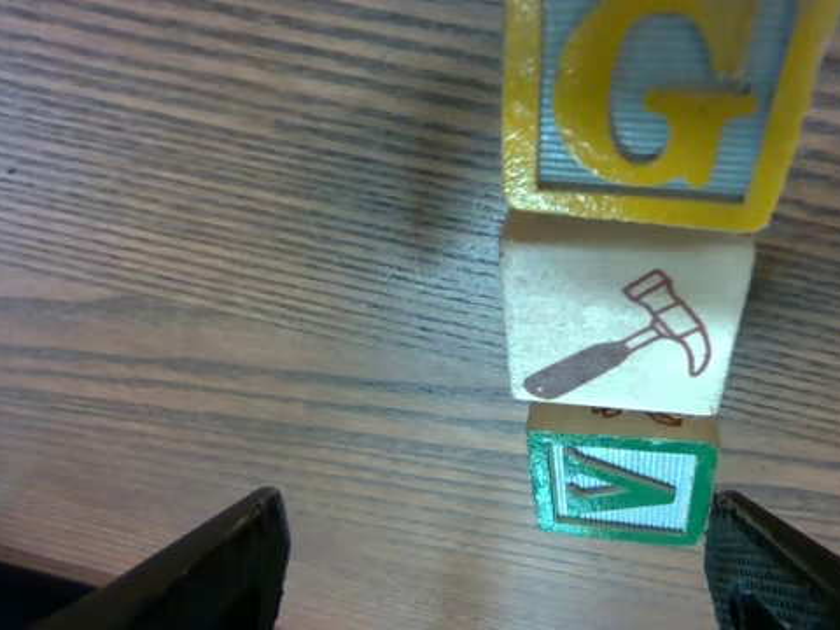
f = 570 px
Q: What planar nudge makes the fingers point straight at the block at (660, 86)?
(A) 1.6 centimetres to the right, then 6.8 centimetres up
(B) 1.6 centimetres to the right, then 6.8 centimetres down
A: (A) 1.6 centimetres to the right, then 6.8 centimetres up
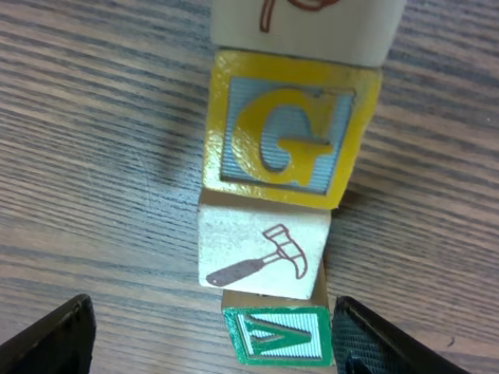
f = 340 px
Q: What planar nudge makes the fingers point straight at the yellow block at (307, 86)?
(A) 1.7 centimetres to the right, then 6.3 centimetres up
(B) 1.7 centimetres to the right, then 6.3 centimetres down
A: (A) 1.7 centimetres to the right, then 6.3 centimetres up
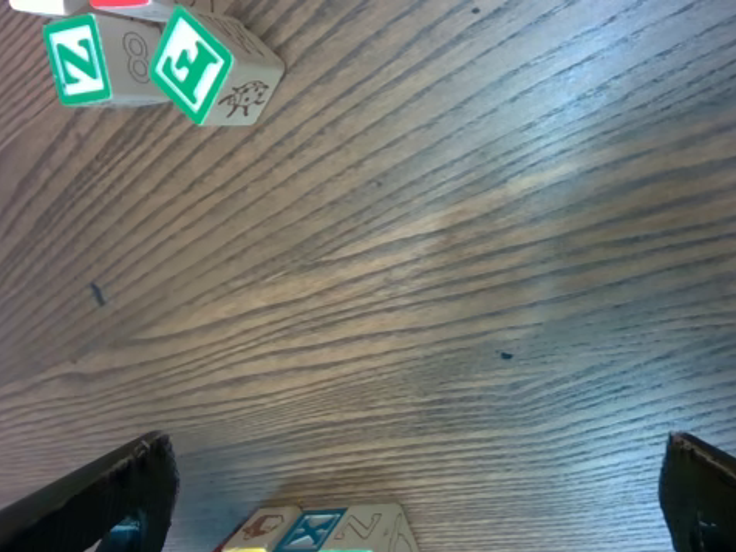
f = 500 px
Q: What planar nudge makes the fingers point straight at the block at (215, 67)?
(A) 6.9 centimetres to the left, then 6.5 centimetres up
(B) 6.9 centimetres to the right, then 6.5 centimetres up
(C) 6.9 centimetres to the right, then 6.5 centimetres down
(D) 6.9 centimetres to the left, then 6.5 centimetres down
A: (A) 6.9 centimetres to the left, then 6.5 centimetres up
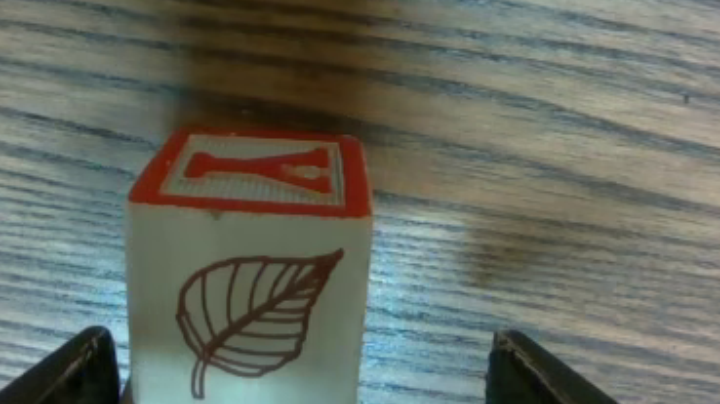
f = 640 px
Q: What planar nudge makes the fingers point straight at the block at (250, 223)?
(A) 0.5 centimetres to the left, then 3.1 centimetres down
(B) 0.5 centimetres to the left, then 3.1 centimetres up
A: (B) 0.5 centimetres to the left, then 3.1 centimetres up
